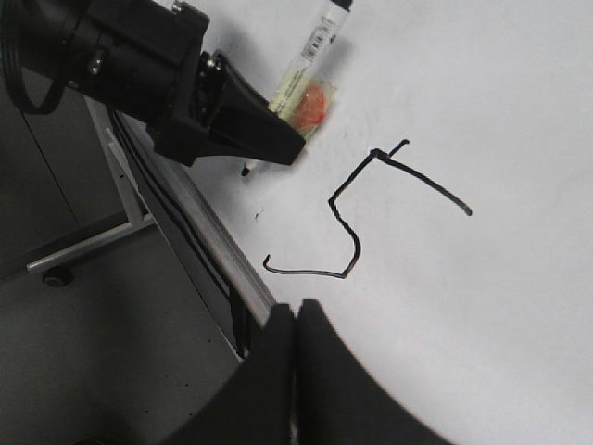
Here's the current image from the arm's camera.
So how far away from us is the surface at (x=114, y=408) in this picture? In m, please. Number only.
1.081
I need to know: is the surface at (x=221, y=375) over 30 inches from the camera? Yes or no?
yes
